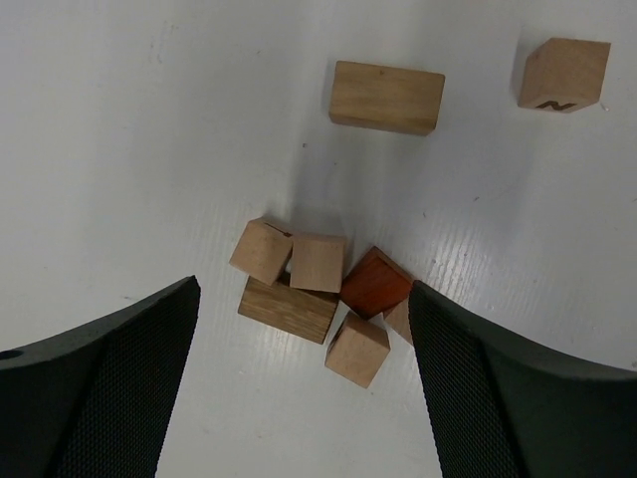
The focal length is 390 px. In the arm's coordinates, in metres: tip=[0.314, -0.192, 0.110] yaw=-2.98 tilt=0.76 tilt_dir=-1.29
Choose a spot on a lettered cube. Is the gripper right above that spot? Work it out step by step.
Lettered cube: pixel (564, 75)
Going straight down, the gripper lands at: (323, 255)
Error right in the image ≈ 0.124 m
Error up in the image ≈ 0.097 m
Image right, in the arm's axes = (cos(yaw), sin(yaw)) = (cos(-2.98), sin(-2.98)) = (-0.987, -0.161)
Image up, in the arm's axes = (-sin(yaw), cos(yaw)) = (0.161, -0.987)
Move = error right · image right + error up · image up = 0.124 · (-0.987, -0.161) + 0.097 · (0.161, -0.987) = (-0.107, -0.116) m
New position = tip + move = (0.314, -0.192) + (-0.107, -0.116) = (0.207, -0.308) m
Length of the move = √((-0.107)² + (-0.116)²) = 0.158 m
Lined up (within 0.02 m)? 0.158 ≥ 0.02, so no
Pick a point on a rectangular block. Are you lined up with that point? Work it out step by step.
Rectangular block: pixel (387, 97)
Going straight down, the gripper lands at: (323, 255)
Error right in the image ≈ 0.034 m
Error up in the image ≈ 0.088 m
Image right, in the arm's axes = (cos(yaw), sin(yaw)) = (cos(-2.98), sin(-2.98)) = (-0.987, -0.161)
Image up, in the arm's axes = (-sin(yaw), cos(yaw)) = (0.161, -0.987)
Move = error right · image right + error up · image up = 0.034 · (-0.987, -0.161) + 0.088 · (0.161, -0.987) = (-0.019, -0.092) m
New position = tip + move = (0.314, -0.192) + (-0.019, -0.092) = (0.295, -0.284) m
Length of the move = √((-0.019)² + (-0.092)²) = 0.094 m
Lined up (within 0.02 m)? 0.094 ≥ 0.02, so no
